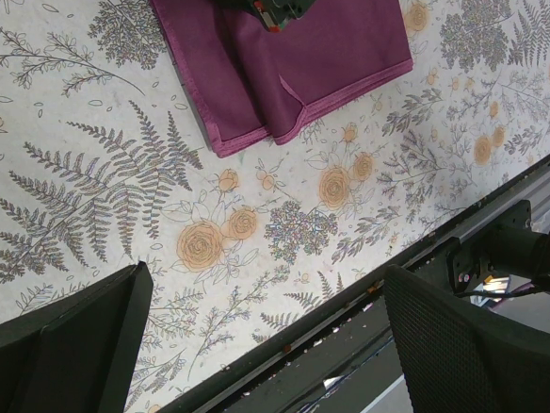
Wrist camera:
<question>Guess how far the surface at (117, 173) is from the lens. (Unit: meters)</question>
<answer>0.281</answer>
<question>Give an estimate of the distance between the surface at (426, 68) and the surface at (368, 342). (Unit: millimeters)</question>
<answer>313</answer>
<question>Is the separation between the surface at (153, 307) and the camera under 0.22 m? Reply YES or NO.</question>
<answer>NO</answer>
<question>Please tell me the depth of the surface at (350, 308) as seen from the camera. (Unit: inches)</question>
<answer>17.3</answer>
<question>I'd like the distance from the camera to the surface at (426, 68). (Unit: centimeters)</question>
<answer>45.1</answer>
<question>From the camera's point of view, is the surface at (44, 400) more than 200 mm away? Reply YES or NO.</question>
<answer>NO</answer>
